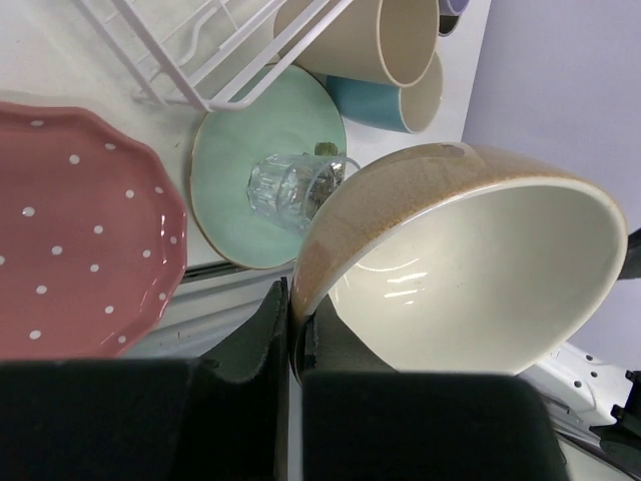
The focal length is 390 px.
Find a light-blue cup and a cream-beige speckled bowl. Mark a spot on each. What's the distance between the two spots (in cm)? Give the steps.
Light-blue cup: pixel (379, 105), depth ≈ 37.8 cm
Cream-beige speckled bowl: pixel (464, 258), depth ≈ 17.6 cm
Offset in the image plane ≈ 14.0 cm
Depth offset = 37.8 - 17.6 = 20.2 cm
Distance = √(offset in the image plane² + depth offset²) = √(14.0² + 20.2²) = 24.6 cm
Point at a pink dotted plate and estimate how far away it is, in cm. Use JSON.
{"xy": [94, 219], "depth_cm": 28.4}
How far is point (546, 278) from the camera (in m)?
0.16
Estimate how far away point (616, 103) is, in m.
0.58
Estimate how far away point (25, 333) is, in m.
0.27
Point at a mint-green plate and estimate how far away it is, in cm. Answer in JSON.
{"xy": [294, 115], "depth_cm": 39.3}
